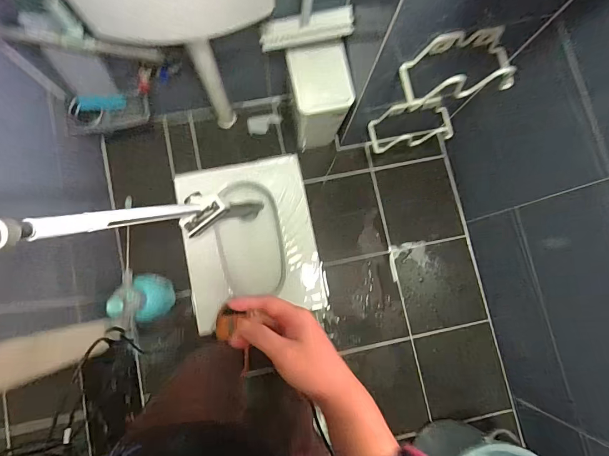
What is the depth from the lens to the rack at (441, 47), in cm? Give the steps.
Edge pixels: (399, 79), (507, 54)
Real size parallel to the image plane ≈ 24.2 cm
Apparent size = √((507 − 399)² + (79 − 54)²) = 111 px
Focal length ≈ 360 px
Distance from the camera = focal length × real size / apparent size = 360 × 24.2 / 111 = 78.5 cm
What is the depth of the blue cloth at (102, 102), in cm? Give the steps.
Edge pixels: (78, 105), (126, 101)
Real size parallel to the image plane ≈ 13.8 cm
Apparent size = √((126 − 78)² + (105 − 101)²) = 48 px
Distance from the camera = focal length × real size / apparent size = 360 × 13.8 / 48 = 103.5 cm
